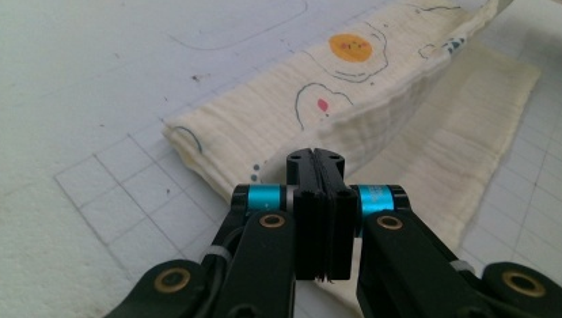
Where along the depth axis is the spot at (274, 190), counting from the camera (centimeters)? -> 8.7
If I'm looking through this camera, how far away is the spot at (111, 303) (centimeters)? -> 11.3
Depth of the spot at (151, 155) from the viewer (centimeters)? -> 15.7
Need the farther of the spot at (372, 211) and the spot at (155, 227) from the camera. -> spot at (155, 227)
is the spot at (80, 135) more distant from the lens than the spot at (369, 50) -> No.
